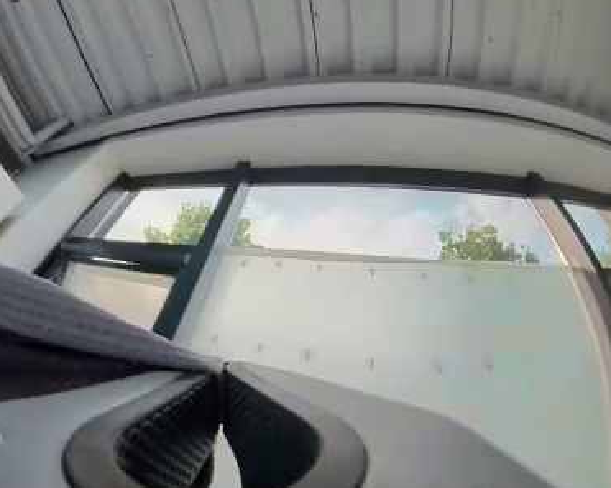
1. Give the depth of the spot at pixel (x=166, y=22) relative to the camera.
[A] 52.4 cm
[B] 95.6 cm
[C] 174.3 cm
B
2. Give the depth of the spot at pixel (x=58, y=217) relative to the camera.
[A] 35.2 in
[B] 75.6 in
A
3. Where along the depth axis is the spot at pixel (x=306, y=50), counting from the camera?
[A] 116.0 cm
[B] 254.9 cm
A
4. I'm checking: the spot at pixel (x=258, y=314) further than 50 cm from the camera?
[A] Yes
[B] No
A
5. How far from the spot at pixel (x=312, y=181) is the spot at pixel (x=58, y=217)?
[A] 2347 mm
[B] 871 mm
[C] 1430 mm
C
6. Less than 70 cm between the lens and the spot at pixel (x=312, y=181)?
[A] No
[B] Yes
A
